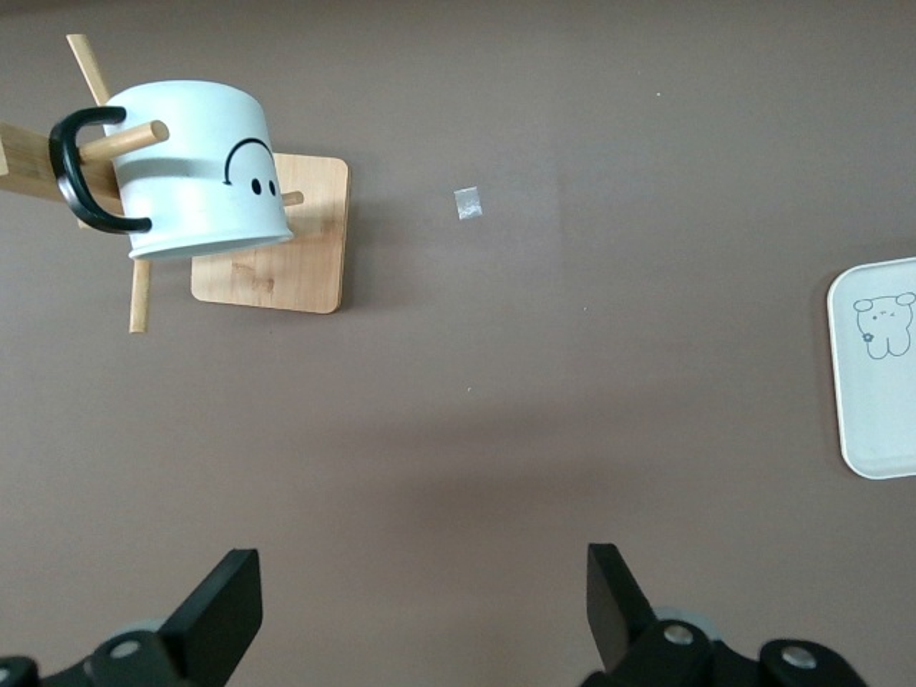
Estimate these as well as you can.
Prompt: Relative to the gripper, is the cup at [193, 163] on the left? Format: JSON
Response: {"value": true}

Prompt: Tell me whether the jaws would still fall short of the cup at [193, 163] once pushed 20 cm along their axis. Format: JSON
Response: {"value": false}

